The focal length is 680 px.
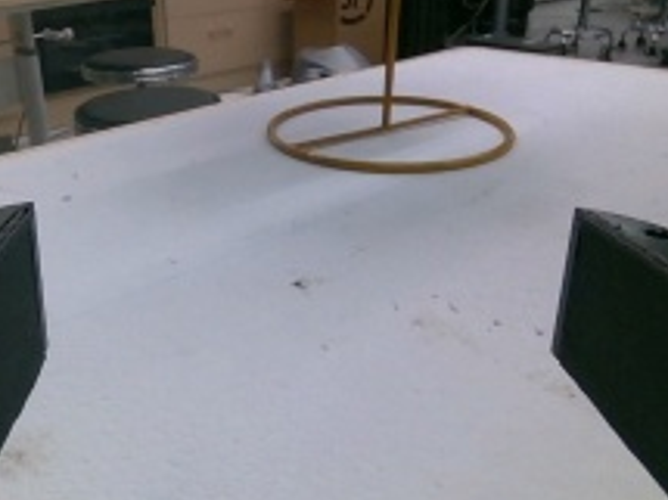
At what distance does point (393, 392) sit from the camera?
21.6 cm

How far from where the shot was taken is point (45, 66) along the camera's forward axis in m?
2.514

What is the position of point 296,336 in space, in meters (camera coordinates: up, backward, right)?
(-0.030, -0.241, -0.014)

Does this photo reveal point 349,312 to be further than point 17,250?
Yes

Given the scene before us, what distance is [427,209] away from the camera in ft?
1.130

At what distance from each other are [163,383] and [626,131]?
1.208 ft

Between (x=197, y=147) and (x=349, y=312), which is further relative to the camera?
(x=197, y=147)

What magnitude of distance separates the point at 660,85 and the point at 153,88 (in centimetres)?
113.6

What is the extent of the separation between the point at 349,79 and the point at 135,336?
42.3 centimetres

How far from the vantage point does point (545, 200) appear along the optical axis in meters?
0.358

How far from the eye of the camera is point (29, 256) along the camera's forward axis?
0.090 m

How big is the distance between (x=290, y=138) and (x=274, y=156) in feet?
0.127

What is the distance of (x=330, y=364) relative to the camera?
227 mm

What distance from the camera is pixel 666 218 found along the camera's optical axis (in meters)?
0.340

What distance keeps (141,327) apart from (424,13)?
3191 millimetres

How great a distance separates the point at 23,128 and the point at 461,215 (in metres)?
2.432

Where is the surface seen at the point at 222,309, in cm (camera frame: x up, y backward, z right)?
(-2.2, -25.5, -4.3)

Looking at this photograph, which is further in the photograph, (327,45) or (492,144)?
(327,45)

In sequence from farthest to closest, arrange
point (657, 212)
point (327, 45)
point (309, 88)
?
point (327, 45) > point (309, 88) > point (657, 212)

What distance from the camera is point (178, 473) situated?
0.181 metres

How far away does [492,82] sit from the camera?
23.38 inches

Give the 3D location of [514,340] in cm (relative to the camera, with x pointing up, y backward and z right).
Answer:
(-3.0, -24.5, 6.0)

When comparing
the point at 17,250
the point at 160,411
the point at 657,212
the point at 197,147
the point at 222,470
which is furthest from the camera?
the point at 197,147
